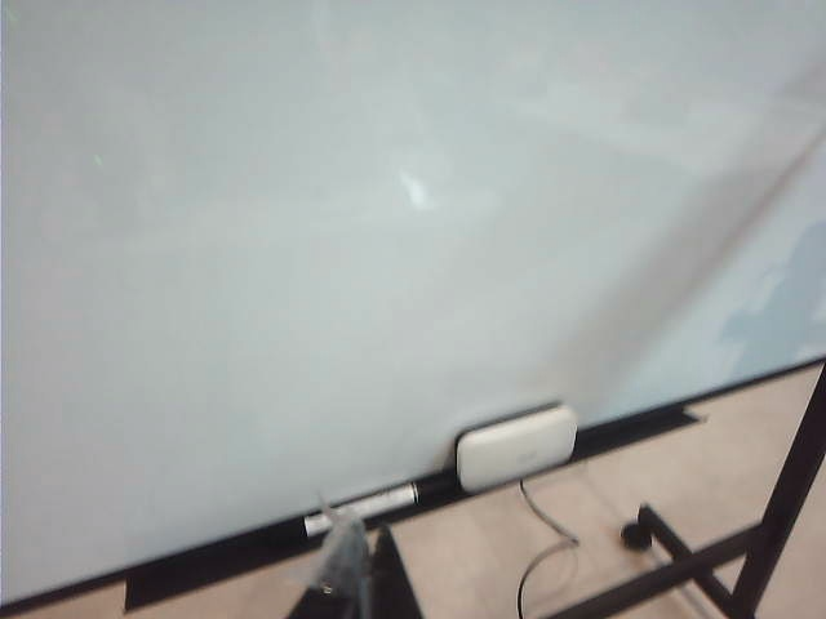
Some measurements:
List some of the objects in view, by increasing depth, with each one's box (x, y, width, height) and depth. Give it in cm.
- whiteboard: [1, 0, 825, 602], 41.2 cm
- black metal stand: [547, 370, 279, 249], 97.4 cm

